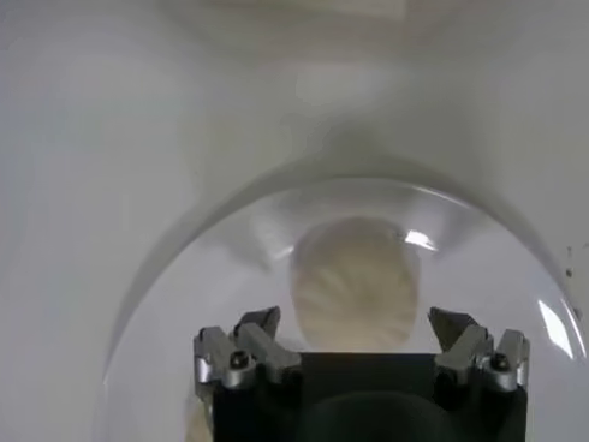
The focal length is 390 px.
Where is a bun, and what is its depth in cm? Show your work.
Pixel: (354, 282)
Endpoints: (291, 284), (418, 284)
Size in pixels = 418 − 291 = 127 px
Actual size ≈ 8.4 cm
Depth = focal length × actual size ÷ size in pixels = 390 × 8.4 ÷ 127 = 25.8 cm
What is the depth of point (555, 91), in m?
0.281
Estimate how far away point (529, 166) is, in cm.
27.7
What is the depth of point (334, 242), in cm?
25.2
